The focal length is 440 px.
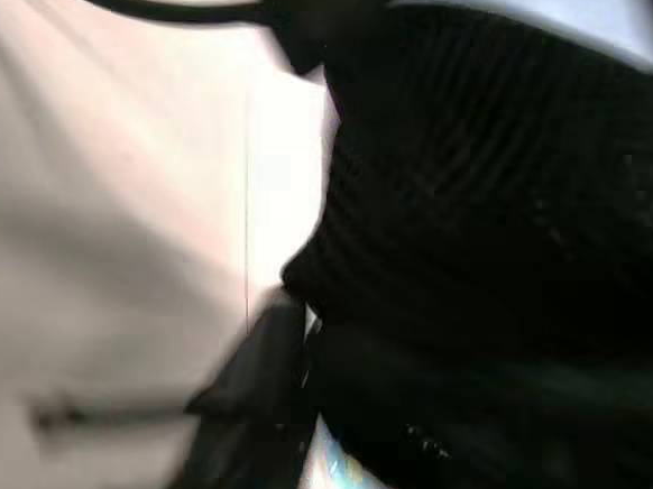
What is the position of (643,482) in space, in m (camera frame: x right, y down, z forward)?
(0.037, 0.028, 0.052)

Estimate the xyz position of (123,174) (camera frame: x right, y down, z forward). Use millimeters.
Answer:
(-86, -30, 185)

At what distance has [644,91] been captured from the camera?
0.08 meters

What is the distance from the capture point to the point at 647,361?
0.06 meters

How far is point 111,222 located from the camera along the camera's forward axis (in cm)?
17.1

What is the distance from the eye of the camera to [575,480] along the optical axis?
0.173ft

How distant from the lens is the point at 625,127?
3.15 inches

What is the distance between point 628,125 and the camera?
80 mm

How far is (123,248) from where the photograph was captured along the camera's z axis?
17.3 cm

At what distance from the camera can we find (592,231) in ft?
0.25

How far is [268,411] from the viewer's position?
2.52 inches

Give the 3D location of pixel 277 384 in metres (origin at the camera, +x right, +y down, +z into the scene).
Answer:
(-0.008, 0.022, 0.068)
